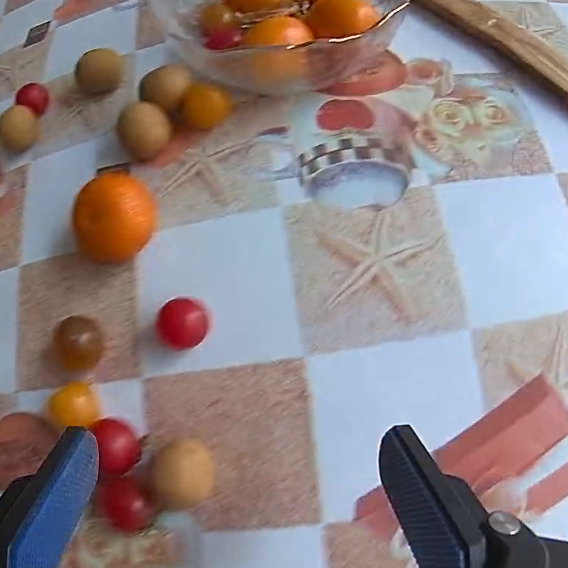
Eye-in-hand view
Could you work out how the orange tomato at (206, 106) must move to reach the brown fruit at (183, 474), in terms of the camera's left/right, up/down and forward/back? (in millimetres)
4 to the left / 148 down / 42 back
So the gripper opens to 40 mm. Is the brown fruit at (183, 474) narrow enough for it? Write 1 for yes and 0 for no.
1
